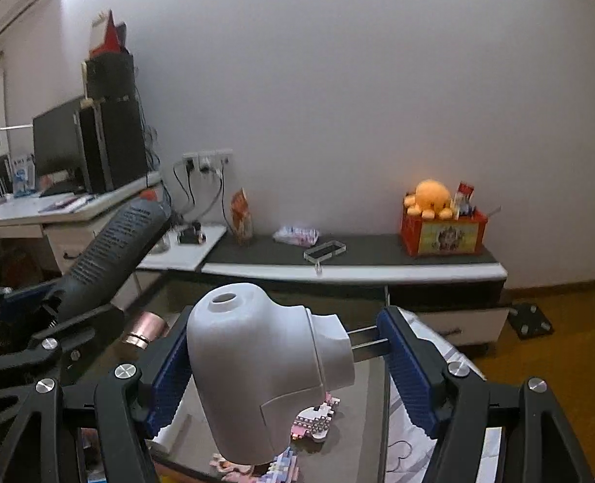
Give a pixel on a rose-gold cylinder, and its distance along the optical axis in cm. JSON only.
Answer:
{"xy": [144, 330], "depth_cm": 27.5}

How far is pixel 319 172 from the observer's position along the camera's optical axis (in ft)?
3.996

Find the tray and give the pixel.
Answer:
(381, 437)

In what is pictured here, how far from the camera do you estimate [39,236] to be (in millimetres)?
870

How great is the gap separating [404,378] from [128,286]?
1197mm

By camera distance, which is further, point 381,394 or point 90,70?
point 90,70

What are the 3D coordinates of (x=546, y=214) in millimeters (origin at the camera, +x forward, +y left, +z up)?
(1144, -1282, 130)

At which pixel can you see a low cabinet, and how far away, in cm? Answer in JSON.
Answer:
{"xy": [393, 271], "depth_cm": 100.9}

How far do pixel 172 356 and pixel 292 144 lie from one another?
3.889 ft

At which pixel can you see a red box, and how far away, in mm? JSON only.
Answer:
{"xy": [441, 232], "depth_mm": 1042}

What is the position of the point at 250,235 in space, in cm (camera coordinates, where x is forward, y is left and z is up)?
(130.4, 20.7, 2.7)

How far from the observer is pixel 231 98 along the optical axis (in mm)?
1121

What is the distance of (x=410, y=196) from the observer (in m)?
1.140

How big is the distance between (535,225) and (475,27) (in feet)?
3.256

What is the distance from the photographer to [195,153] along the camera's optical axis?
1238mm

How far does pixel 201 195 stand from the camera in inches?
51.53

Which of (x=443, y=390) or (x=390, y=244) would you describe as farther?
(x=390, y=244)

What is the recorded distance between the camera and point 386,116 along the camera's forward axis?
42.86 inches

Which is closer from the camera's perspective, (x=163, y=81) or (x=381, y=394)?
(x=381, y=394)

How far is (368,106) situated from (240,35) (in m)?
0.601

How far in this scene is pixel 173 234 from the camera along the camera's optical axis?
1.279 m
